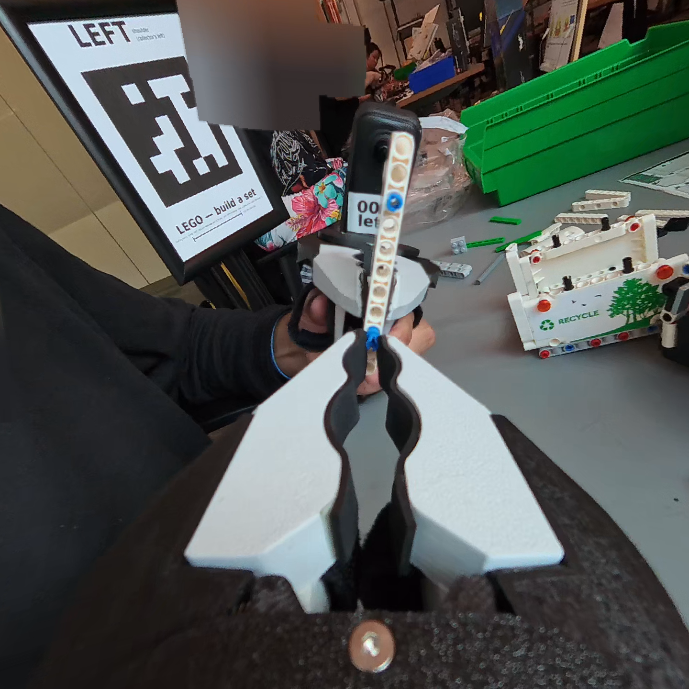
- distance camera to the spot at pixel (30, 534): 23 centimetres
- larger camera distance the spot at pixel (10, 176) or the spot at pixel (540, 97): the spot at pixel (10, 176)
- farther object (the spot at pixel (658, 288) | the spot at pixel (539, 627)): the spot at pixel (658, 288)
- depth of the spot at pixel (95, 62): 51 centimetres
